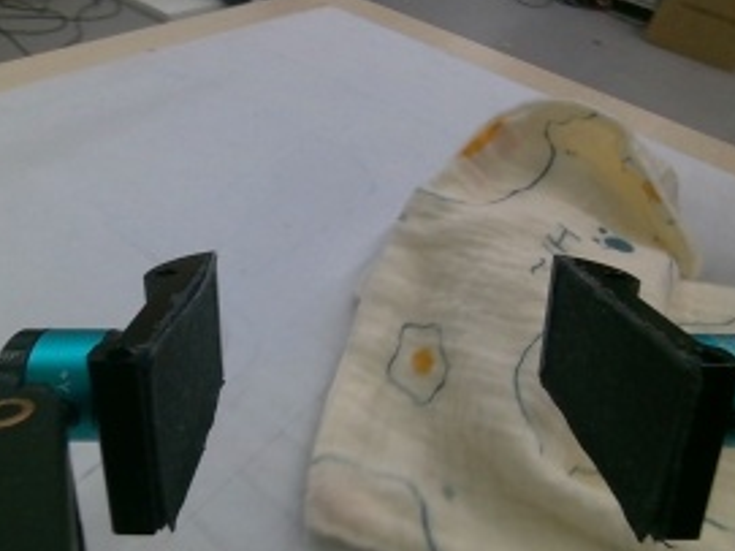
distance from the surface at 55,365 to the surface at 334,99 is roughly 34 centimeters
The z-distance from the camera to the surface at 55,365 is 7 centimeters.
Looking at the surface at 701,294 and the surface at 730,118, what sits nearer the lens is the surface at 701,294.
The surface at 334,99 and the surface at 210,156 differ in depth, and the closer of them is the surface at 210,156.
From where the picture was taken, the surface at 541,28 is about 267 centimeters away.
